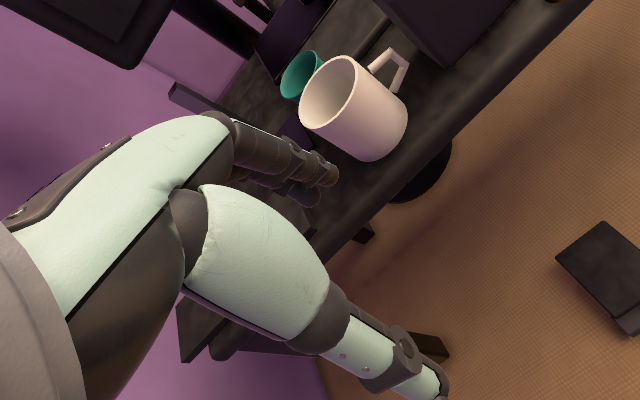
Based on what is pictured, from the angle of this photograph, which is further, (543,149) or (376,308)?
(376,308)

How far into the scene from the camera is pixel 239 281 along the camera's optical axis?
0.078m

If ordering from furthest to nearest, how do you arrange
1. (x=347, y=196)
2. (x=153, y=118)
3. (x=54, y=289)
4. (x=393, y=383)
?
(x=153, y=118) → (x=347, y=196) → (x=393, y=383) → (x=54, y=289)

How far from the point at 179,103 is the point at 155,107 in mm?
1721

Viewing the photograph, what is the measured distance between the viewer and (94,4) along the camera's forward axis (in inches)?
25.63

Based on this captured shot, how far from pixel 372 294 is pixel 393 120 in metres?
1.009

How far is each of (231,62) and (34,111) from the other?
1399 millimetres

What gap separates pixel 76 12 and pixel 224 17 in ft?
1.187

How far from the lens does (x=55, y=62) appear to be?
177.0 cm

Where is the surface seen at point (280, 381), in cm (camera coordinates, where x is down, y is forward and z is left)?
(60.0, 129.6, 13.1)

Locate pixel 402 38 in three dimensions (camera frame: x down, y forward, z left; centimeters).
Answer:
(-24.1, 58.5, -12.3)

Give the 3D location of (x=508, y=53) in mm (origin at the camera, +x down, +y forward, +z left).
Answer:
(-169, 452, -217)

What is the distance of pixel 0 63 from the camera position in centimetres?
150.9

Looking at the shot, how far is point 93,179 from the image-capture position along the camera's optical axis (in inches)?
2.75

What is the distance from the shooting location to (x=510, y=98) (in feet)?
4.180

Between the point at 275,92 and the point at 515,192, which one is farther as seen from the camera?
the point at 515,192

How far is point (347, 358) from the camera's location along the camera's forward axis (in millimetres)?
98

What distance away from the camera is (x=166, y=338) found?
3.688 feet

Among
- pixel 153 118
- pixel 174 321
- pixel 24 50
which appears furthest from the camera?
pixel 153 118

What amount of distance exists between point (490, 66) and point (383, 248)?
3.377 feet

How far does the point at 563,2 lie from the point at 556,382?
0.889 m

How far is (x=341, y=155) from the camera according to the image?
59.6 centimetres

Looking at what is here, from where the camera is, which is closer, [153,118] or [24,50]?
[24,50]
